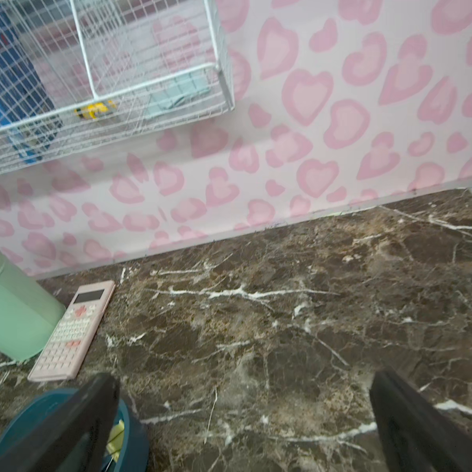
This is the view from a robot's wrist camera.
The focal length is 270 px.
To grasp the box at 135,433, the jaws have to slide left.
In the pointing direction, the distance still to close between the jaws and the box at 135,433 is 98 mm.
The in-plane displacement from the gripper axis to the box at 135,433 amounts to 110 mm to the left and 206 mm down.
